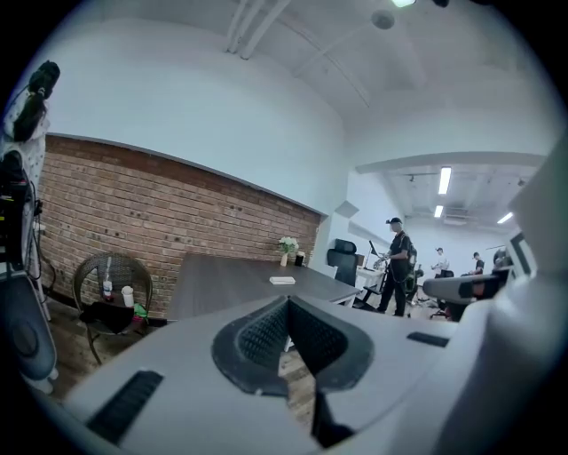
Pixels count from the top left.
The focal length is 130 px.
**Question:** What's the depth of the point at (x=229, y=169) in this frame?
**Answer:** 93.5 cm

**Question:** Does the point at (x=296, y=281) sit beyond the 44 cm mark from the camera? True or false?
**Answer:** True

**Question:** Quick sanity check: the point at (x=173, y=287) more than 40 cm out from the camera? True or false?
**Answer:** True

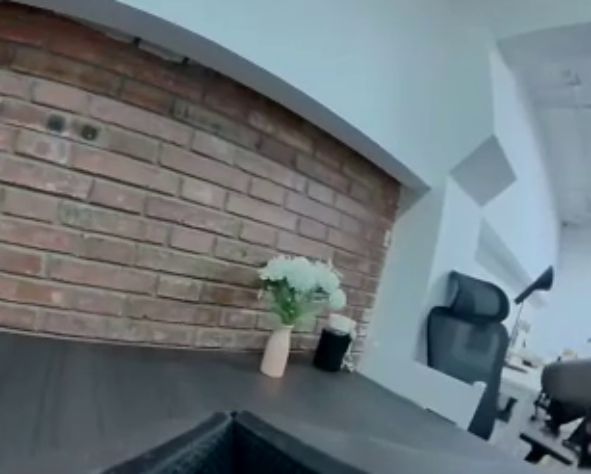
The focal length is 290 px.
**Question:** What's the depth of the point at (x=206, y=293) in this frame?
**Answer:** 67.8 cm

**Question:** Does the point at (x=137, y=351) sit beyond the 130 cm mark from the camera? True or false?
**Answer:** False

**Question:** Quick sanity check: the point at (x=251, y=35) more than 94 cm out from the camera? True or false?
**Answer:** False

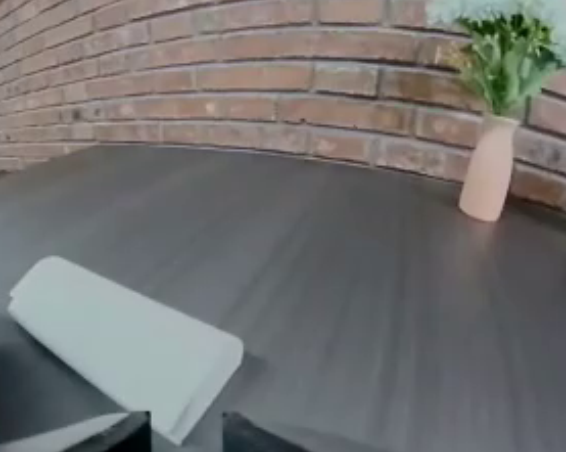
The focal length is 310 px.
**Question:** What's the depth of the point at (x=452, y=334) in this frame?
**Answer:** 21.2 cm

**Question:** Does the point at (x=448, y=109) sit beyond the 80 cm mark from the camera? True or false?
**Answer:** False

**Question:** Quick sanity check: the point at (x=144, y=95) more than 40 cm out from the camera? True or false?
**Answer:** True

